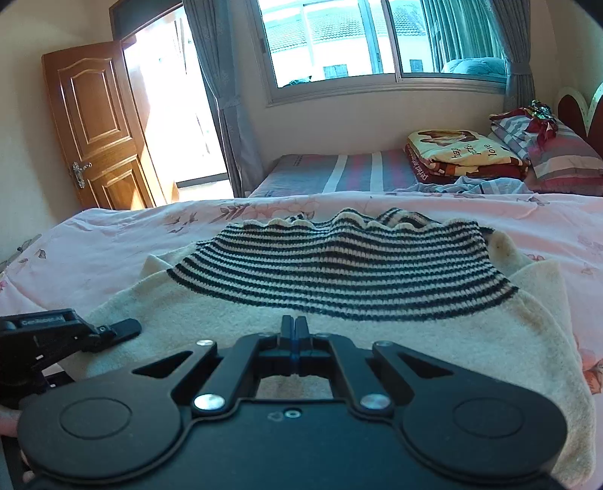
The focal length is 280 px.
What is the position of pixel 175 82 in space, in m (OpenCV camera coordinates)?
(-1.205, -1.756, 2.234)

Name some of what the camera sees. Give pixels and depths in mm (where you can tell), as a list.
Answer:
- sweater [339,324]: 184 mm
- window [377,42]
- pink flowered bed [106,241]: 445 mm

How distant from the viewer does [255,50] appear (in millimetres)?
1453

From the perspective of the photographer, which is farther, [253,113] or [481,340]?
[253,113]

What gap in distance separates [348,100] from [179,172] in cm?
179.9

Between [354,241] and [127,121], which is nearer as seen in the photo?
[354,241]

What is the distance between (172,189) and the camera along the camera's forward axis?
2.408m

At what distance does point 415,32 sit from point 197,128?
8.383 ft

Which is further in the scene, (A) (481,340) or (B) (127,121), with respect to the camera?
(B) (127,121)

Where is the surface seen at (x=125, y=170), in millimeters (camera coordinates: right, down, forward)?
(-1341, -688, 1847)

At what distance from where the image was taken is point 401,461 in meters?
0.039

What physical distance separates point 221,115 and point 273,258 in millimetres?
1676

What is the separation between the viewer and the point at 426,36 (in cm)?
201.7

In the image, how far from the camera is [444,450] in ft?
0.127

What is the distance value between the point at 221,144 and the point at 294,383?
197.5 cm

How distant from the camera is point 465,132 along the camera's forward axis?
1257mm

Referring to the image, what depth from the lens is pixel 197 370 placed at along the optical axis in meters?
0.074

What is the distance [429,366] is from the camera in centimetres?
7.4
